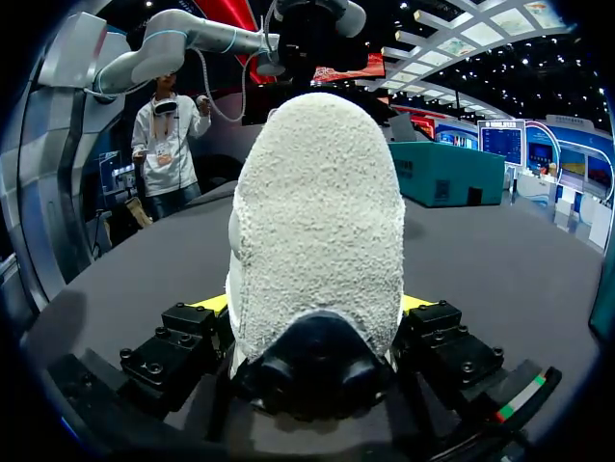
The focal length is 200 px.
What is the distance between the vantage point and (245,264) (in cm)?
6.6

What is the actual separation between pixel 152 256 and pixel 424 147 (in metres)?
0.534

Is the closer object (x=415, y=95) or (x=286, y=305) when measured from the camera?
(x=286, y=305)

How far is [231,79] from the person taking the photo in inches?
105.04

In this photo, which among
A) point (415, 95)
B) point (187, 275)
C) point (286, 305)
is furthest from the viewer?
point (415, 95)

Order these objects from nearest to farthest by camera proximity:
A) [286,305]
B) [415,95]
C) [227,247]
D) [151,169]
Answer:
[286,305]
[227,247]
[151,169]
[415,95]

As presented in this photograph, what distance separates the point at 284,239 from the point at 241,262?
0.018 meters

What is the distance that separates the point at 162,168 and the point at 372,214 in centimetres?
129.9

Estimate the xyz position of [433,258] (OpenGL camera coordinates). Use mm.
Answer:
(142, -33, -199)

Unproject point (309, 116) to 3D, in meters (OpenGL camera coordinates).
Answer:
(0.001, 0.041, -0.065)

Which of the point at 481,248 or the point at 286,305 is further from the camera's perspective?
the point at 481,248

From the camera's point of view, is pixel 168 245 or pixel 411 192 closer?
pixel 168 245

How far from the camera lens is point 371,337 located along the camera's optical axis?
63mm

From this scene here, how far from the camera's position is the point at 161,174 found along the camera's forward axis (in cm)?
95.6

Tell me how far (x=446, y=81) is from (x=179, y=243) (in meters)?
7.272

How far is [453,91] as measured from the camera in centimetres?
410.7

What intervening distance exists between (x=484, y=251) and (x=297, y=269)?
269mm

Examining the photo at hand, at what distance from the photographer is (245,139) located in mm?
2323

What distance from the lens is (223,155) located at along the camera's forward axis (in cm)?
236.0

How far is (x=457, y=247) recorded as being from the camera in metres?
0.214

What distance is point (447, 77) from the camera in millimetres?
3712

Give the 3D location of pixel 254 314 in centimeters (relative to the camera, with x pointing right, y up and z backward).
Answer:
(-1.8, -2.9, -6.4)
